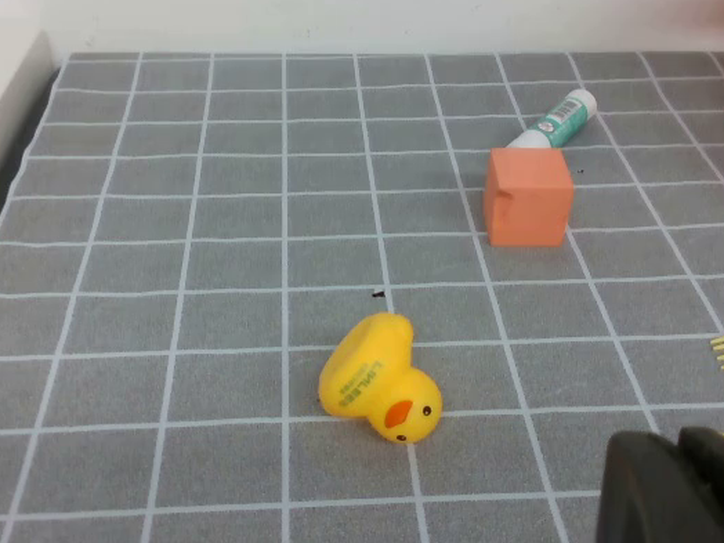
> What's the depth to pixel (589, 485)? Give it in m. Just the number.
0.323
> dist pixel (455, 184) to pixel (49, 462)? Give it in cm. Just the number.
26.4
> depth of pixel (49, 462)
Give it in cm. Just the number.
32.4
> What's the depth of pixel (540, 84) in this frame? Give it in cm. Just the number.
56.9
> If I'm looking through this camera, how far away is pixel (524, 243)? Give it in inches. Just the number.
17.0
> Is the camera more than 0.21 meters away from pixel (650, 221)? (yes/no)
yes
